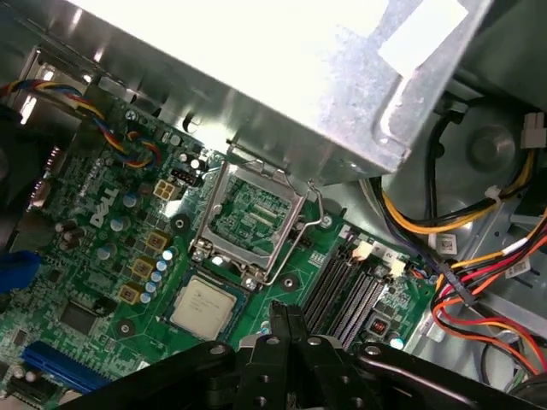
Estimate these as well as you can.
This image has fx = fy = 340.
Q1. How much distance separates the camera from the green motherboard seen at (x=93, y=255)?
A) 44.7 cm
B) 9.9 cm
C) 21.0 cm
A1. C

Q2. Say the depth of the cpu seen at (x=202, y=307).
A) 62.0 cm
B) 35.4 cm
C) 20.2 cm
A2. C

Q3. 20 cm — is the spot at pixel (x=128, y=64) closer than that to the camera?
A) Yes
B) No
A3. A

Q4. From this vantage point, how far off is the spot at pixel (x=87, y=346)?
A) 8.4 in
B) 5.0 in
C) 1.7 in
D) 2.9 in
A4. A

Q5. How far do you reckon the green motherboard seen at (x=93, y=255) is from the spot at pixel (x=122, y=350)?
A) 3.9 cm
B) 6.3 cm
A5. B

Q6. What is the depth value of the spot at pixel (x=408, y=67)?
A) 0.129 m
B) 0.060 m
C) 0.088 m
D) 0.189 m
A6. B

